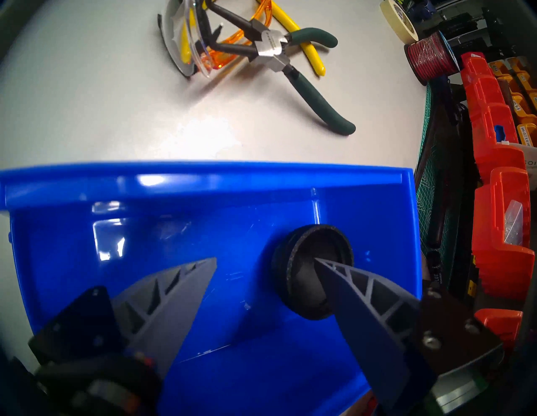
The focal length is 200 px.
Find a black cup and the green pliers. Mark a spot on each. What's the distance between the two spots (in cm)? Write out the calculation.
Black cup: at (302, 255), depth ≈ 14.1 cm
Green pliers: at (304, 85), depth ≈ 14.5 cm
Offset in the image plane ≈ 12.4 cm
Depth offset = 14.5 - 14.1 = 0.4 cm
Straight-line distance = √(offset in the image plane² + depth offset²) = √(12.4² + 0.4²) = 12.4 cm
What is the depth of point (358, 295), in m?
0.078
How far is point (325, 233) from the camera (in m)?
0.139
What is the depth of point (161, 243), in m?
0.110
